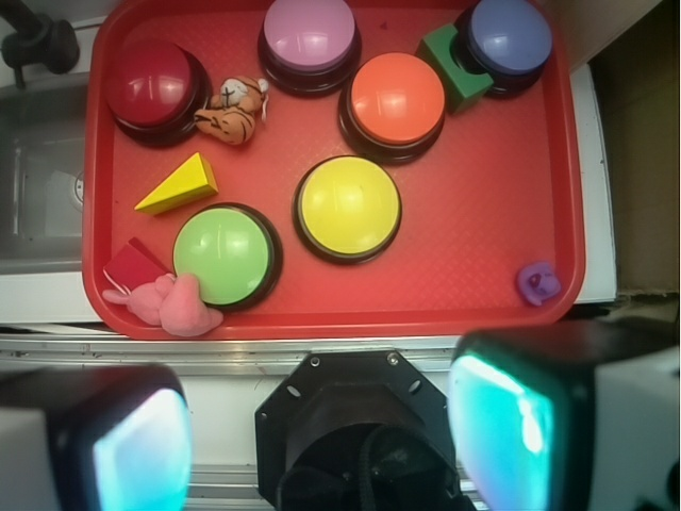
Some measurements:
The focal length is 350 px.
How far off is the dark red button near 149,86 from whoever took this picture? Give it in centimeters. ~25.6 centimeters
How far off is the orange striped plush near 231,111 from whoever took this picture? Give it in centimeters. ~26.0 centimeters
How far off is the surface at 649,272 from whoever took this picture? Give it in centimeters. ~26.6 centimeters
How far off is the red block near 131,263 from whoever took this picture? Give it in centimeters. ~26.7 centimeters
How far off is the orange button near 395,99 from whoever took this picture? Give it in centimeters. ~25.7 centimeters
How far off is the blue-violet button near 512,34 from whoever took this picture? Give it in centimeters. ~25.8 centimeters
